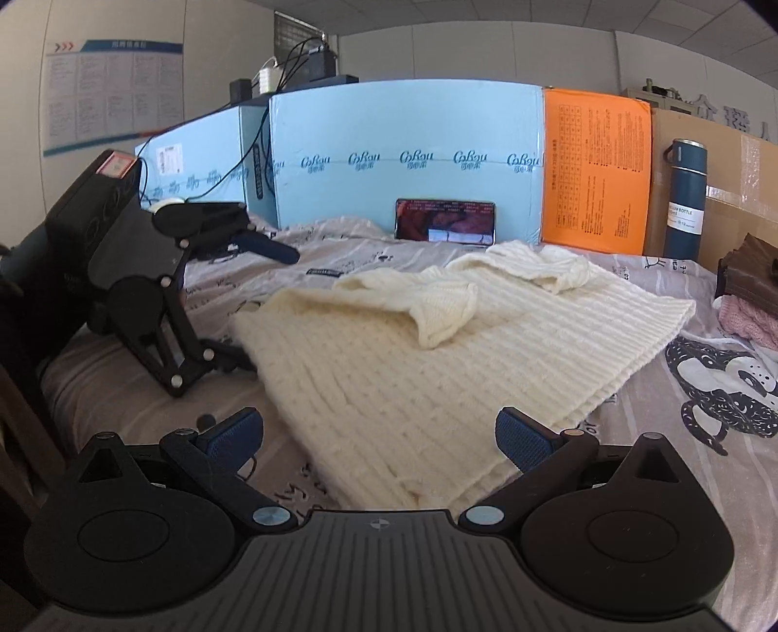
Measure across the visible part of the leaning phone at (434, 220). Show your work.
Real size ≈ 16.0 cm
Edges: (394, 218), (495, 224)
Size in pixels = sqrt((495 - 394)^2 + (224 - 218)^2) = 101 px
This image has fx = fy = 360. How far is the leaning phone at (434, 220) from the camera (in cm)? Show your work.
Depth = focal length * real size / size in pixels = 360 * 16.0 / 101 = 57.0 cm
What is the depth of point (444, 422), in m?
0.171
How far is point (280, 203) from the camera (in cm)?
60.9
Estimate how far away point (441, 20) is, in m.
2.913
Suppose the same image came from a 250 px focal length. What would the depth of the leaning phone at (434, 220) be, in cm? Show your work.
Depth = focal length * real size / size in pixels = 250 * 16.0 / 101 = 39.6 cm
